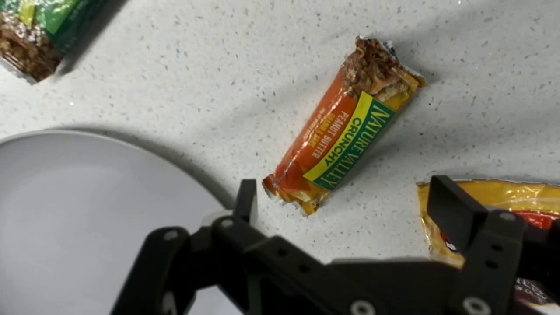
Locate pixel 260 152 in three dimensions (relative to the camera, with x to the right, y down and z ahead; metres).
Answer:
(-0.016, -0.001, 0.234)

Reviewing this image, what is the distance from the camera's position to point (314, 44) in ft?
0.66

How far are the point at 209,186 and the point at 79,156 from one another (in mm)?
97

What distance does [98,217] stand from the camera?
261 millimetres

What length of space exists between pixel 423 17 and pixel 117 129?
22.0 centimetres

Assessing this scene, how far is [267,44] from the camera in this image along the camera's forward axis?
0.20 metres

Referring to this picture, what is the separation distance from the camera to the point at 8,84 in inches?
8.85

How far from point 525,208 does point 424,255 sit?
0.282ft

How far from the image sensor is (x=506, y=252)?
87 millimetres

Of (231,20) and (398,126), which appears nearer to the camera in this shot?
(231,20)

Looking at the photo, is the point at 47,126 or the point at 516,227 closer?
the point at 516,227

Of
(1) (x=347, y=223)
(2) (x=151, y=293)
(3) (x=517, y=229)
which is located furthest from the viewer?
(1) (x=347, y=223)

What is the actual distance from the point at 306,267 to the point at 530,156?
0.717ft

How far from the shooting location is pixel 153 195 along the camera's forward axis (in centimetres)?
24.6

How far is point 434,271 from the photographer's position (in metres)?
0.09

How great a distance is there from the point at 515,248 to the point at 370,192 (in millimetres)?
152

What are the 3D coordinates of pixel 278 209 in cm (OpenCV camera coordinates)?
(-0.3, 4.4, 25.2)

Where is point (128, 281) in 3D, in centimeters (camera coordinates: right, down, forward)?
(-4.1, 3.4, 8.5)

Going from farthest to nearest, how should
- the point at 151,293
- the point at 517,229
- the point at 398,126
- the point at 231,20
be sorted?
the point at 398,126 > the point at 231,20 > the point at 517,229 > the point at 151,293

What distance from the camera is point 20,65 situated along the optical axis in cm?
19.8

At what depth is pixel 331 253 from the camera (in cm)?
26.6

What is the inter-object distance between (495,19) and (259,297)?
20.6 cm
